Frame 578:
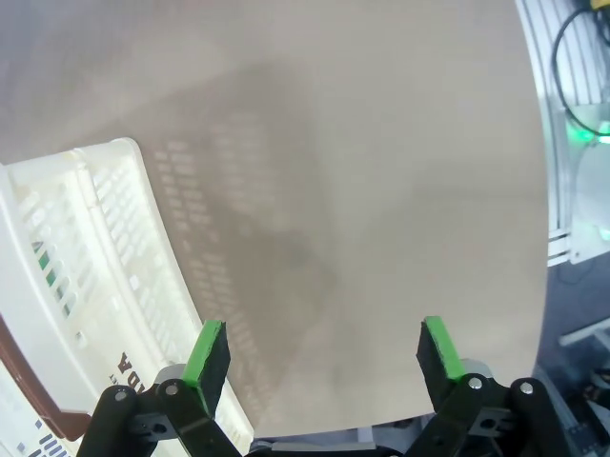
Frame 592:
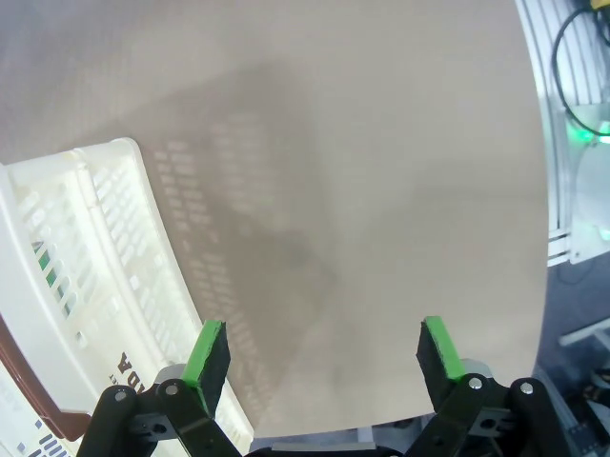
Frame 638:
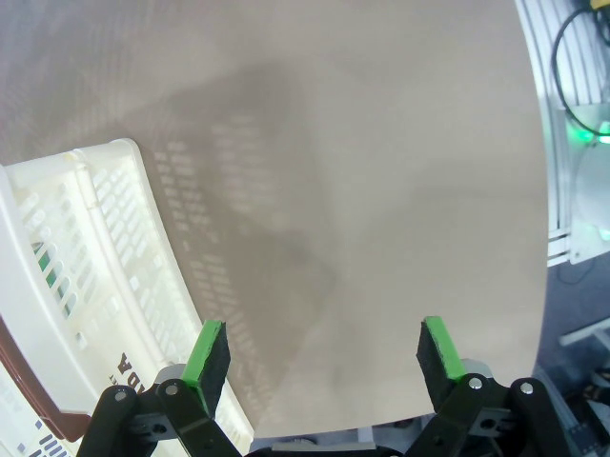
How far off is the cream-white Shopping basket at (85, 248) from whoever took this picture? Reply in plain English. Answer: The depth is 19.8 cm.
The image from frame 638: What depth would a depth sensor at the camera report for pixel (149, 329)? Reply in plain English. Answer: I'd say 24.4 cm.
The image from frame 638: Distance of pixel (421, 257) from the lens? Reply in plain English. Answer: I'd estimate 30.3 cm.
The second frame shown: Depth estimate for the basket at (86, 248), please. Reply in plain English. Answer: 19.8 cm.
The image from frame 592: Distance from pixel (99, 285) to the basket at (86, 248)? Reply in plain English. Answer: approx 2.7 cm
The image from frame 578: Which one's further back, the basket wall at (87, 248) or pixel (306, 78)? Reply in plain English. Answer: It's pixel (306, 78).
